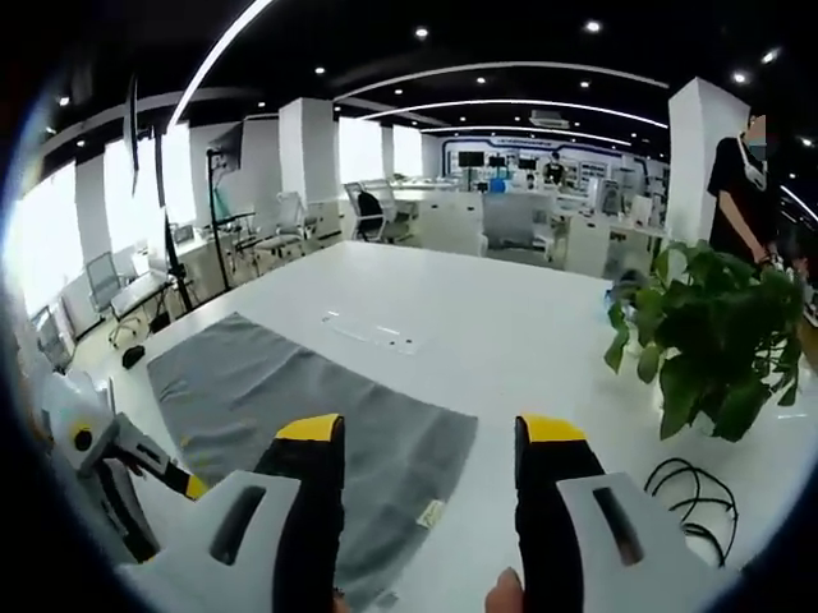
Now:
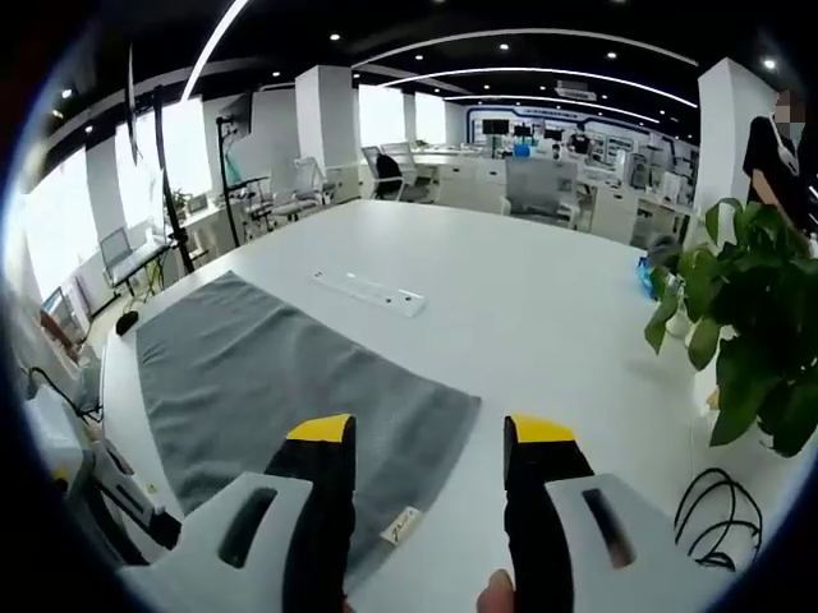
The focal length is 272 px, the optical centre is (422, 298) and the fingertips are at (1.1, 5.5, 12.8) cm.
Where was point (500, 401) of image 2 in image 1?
[492, 419]
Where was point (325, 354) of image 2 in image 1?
[348, 390]
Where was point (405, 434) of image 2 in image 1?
[422, 449]
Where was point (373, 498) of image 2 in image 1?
[405, 497]
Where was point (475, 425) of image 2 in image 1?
[474, 439]
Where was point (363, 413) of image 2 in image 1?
[387, 435]
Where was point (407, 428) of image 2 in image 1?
[422, 444]
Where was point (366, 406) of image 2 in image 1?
[388, 430]
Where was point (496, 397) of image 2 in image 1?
[489, 415]
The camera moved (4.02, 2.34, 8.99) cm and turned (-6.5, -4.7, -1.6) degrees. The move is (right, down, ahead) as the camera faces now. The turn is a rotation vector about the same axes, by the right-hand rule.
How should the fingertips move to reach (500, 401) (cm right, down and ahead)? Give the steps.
In image 1: (492, 419)
Lens distortion: too large to triangulate
Depth by eye: about 27.9 cm
Right of the camera: about 8.6 cm
Down from the camera: about 11.5 cm
From the fingertips = (right, down, depth) - fingertips = (8.6, 11.5, 27.9) - (1.1, 5.5, 12.8) = (7.5, 6.0, 15.1) cm
If I closed now, would that point be between the fingertips? no
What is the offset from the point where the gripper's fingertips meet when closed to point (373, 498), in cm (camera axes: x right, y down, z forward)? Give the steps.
In image 1: (405, 497)
Lens distortion: too large to triangulate
Depth by eye: about 19.1 cm
Right of the camera: about -4.4 cm
Down from the camera: about 17.9 cm
From the fingertips = (right, down, depth) - fingertips = (-4.4, 17.9, 19.1) - (1.1, 5.5, 12.8) = (-5.5, 12.4, 6.3) cm
If I closed now, would that point be between the fingertips? no
